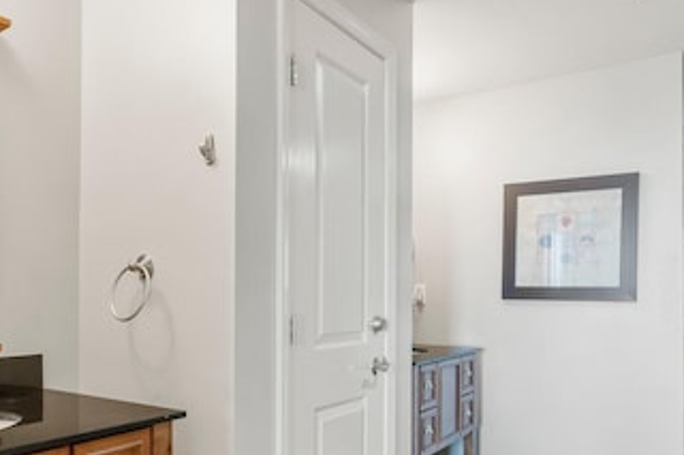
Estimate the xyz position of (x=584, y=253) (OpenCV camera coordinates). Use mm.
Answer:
(1209, 151, 3389)

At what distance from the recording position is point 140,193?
5.75 ft

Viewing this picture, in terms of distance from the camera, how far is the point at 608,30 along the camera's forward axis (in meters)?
3.04

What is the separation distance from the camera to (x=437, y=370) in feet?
9.57

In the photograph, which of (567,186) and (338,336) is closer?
(338,336)

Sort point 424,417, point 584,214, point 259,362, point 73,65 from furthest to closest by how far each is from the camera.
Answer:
point 584,214 > point 424,417 > point 73,65 > point 259,362

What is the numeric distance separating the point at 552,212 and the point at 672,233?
542mm

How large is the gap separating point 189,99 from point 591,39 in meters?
2.15

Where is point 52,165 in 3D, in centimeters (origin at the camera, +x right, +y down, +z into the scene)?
(-88, -19, 183)

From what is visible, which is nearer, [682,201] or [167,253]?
[167,253]

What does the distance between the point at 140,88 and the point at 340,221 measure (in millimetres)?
735

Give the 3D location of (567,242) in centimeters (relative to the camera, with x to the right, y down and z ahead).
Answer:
(114, 10, 343)

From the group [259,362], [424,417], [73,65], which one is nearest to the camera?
[259,362]

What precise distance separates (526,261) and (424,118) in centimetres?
106

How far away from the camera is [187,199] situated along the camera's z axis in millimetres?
1648

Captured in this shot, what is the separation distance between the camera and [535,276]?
3485 mm

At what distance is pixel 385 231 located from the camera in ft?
7.56

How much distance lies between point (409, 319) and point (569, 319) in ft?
4.26

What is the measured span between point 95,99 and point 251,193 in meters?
0.67

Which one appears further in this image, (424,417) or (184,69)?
(424,417)

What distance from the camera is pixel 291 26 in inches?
72.8

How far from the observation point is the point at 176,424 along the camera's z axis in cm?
160

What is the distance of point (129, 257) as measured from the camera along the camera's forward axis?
1.75m
